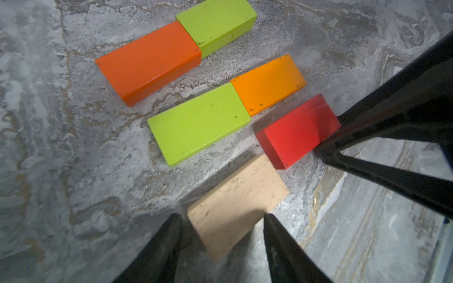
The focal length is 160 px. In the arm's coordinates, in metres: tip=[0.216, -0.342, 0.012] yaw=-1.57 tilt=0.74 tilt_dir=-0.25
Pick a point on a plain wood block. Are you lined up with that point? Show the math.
Plain wood block: pixel (235, 203)
Spot straight below the gripper: (223, 223)
Error right in the image ≈ 0.005 m
Error up in the image ≈ 0.012 m
Image right, in the arm's axes = (cos(yaw), sin(yaw)) = (cos(-1.57), sin(-1.57)) = (0.001, -1.000)
Image up, in the arm's axes = (-sin(yaw), cos(yaw)) = (1.000, 0.001)
Move = error right × image right + error up × image up = 0.005 × (0.001, -1.000) + 0.012 × (1.000, 0.001) = (0.012, -0.005) m
New position = tip + move = (0.216, -0.342) + (0.012, -0.005) = (0.228, -0.347) m
Distance to move = √(0.012² + (-0.005)²) = 0.013 m
Lined up (within 0.02 m)? 0.013 < 0.02, so yes
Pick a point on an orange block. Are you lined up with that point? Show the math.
Orange block: pixel (268, 84)
Spot straight below the gripper: (223, 223)
Error right in the image ≈ 0.032 m
Error up in the image ≈ 0.085 m
Image right, in the arm's axes = (cos(yaw), sin(yaw)) = (cos(-1.57), sin(-1.57)) = (0.001, -1.000)
Image up, in the arm's axes = (-sin(yaw), cos(yaw)) = (1.000, 0.001)
Move = error right × image right + error up × image up = 0.032 × (0.001, -1.000) + 0.085 × (1.000, 0.001) = (0.085, -0.032) m
New position = tip + move = (0.216, -0.342) + (0.085, -0.032) = (0.301, -0.374) m
Distance to move = √(0.085² + (-0.032)²) = 0.091 m
Lined up (within 0.02 m)? 0.091 ≥ 0.02, so no
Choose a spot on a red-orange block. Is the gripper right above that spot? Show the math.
Red-orange block: pixel (146, 63)
Spot straight below the gripper: (223, 223)
Error right in the image ≈ -0.049 m
Error up in the image ≈ 0.088 m
Image right, in the arm's axes = (cos(yaw), sin(yaw)) = (cos(-1.57), sin(-1.57)) = (0.001, -1.000)
Image up, in the arm's axes = (-sin(yaw), cos(yaw)) = (1.000, 0.001)
Move = error right × image right + error up × image up = -0.049 × (0.001, -1.000) + 0.088 × (1.000, 0.001) = (0.088, 0.049) m
New position = tip + move = (0.216, -0.342) + (0.088, 0.049) = (0.304, -0.293) m
Distance to move = √(0.088² + 0.049²) = 0.101 m
Lined up (within 0.02 m)? 0.101 ≥ 0.02, so no
